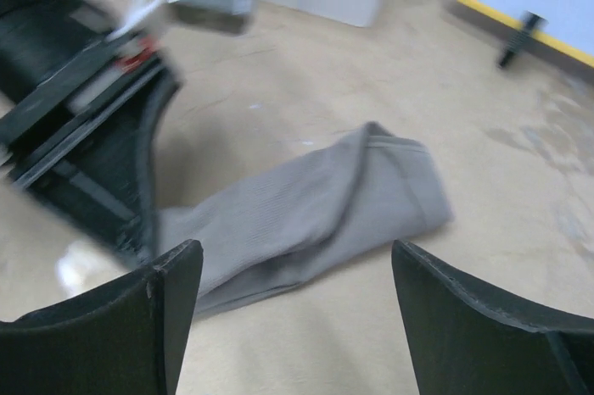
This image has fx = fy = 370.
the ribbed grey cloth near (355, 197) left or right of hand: right
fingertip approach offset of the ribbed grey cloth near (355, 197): 3.0 in
